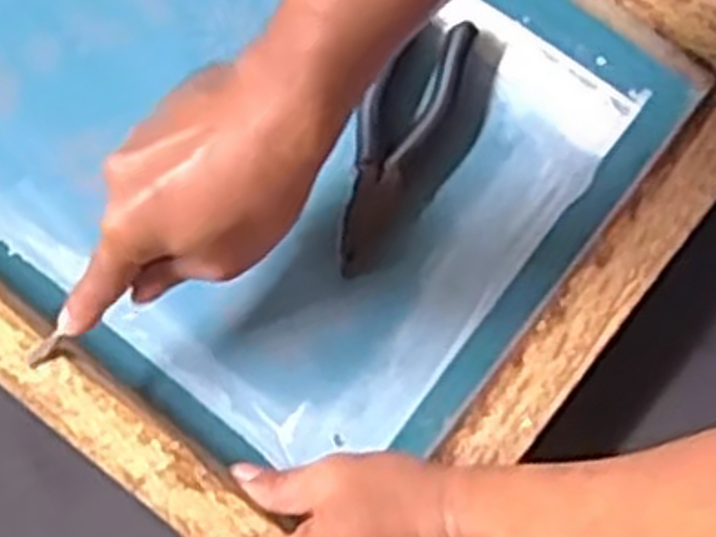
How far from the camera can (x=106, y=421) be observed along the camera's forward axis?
0.595 m

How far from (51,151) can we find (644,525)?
0.365 metres

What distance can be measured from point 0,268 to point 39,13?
140mm

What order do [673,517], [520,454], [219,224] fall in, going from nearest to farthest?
[673,517] → [219,224] → [520,454]

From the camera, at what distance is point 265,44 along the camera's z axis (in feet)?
1.592

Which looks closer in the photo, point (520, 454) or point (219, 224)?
point (219, 224)

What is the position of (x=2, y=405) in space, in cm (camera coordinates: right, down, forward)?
(-19.0, 7.3, 63.2)

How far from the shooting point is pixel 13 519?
0.628 meters

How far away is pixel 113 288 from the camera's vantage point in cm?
55.4

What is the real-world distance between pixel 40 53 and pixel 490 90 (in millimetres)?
245

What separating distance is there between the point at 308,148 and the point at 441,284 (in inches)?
6.33

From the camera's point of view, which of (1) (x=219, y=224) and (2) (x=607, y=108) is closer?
(1) (x=219, y=224)

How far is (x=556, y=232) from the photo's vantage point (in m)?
0.630

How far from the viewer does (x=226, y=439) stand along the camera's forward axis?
0.626m

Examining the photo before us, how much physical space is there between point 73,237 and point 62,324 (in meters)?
0.063

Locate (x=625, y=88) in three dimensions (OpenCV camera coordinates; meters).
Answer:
(0.141, -0.095, 0.624)

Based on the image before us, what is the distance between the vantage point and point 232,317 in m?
0.626

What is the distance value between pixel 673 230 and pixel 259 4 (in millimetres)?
246

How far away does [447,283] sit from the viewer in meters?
0.624

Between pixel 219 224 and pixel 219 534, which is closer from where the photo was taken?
pixel 219 224

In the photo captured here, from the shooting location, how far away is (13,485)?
630 millimetres

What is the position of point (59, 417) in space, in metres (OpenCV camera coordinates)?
(-0.149, 0.074, 0.594)

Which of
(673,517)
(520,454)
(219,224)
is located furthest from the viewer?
(520,454)
